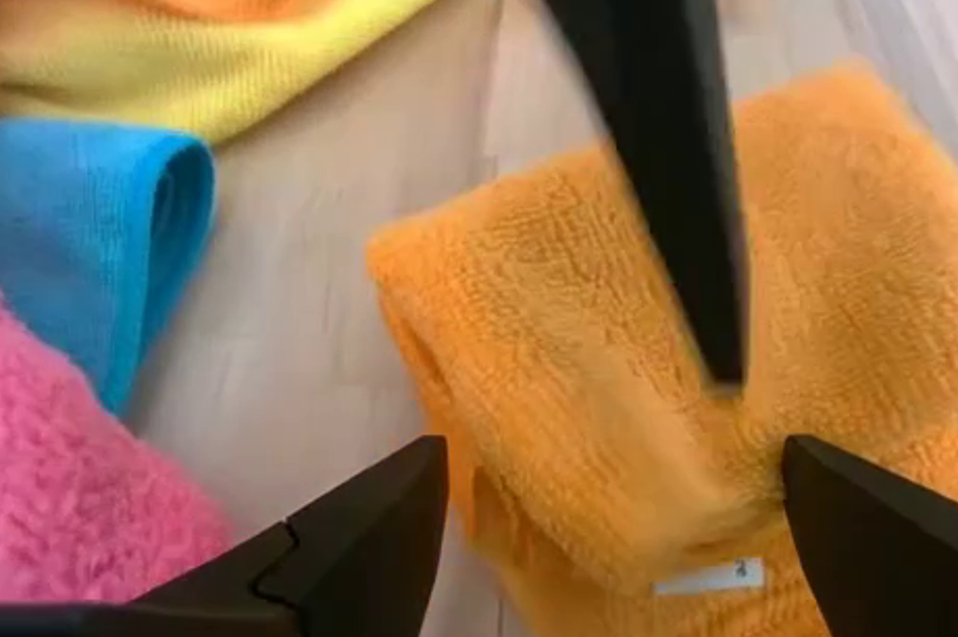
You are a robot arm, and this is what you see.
To be aimed dead at the white label, I should move in my camera view down.
The pink towel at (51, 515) is positioned to the gripper's left.
The lateral offset of the white label from the gripper fingertips is 1.9 centimetres right.
